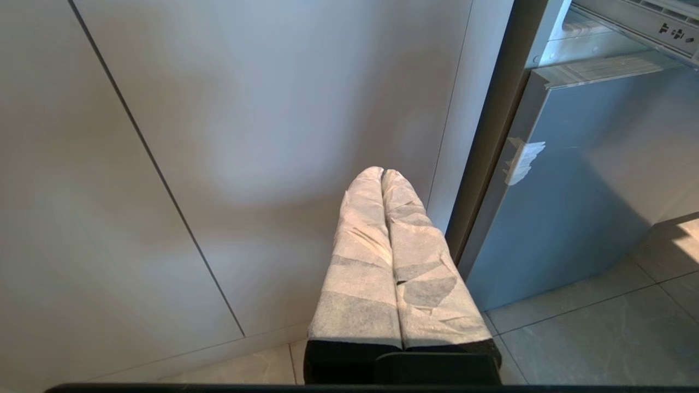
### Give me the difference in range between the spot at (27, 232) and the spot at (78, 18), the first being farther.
Approx. 6.0 inches.

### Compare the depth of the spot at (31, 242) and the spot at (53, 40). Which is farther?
The spot at (31, 242).

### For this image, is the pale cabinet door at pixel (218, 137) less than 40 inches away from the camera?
Yes.

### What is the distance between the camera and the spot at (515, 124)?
Approx. 23.6 inches.

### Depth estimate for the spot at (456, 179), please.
Approx. 28.8 inches.

